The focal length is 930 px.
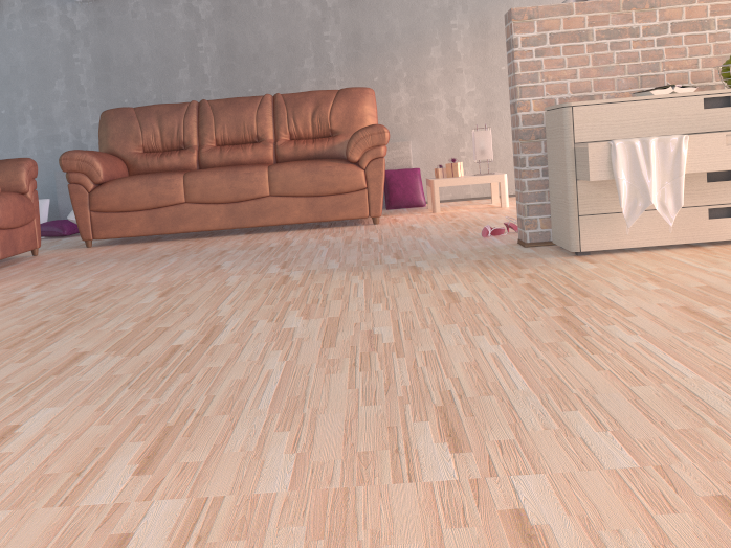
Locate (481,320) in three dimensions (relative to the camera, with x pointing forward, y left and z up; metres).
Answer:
(2.58, -0.32, -0.13)

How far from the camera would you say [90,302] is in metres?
3.54

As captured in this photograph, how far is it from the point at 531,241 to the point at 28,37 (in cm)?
527

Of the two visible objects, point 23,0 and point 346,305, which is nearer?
point 346,305

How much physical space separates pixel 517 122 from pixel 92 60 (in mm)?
4736

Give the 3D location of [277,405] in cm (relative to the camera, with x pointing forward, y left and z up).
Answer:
(187, 18, -26)

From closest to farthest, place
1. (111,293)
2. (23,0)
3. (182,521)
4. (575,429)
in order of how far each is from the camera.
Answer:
(182,521) < (575,429) < (111,293) < (23,0)

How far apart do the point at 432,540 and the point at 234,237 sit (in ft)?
16.1

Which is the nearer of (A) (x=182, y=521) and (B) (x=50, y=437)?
(A) (x=182, y=521)

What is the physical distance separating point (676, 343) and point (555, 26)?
229cm

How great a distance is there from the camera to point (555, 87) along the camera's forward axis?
13.4 feet

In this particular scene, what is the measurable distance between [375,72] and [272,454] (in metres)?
6.41

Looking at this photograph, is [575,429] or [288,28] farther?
[288,28]

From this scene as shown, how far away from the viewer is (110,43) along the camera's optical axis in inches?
300

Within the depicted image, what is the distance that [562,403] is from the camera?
174 cm

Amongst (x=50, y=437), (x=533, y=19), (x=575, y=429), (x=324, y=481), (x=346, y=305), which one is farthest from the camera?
(x=533, y=19)

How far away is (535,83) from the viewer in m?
4.09

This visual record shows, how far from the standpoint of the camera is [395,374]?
205 cm

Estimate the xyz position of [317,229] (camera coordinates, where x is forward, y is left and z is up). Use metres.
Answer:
(6.09, 0.31, 0.29)

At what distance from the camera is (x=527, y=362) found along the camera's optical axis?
2.07 meters

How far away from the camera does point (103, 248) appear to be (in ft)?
19.6

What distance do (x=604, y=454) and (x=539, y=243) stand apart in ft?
9.17

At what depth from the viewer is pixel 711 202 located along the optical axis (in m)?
3.71
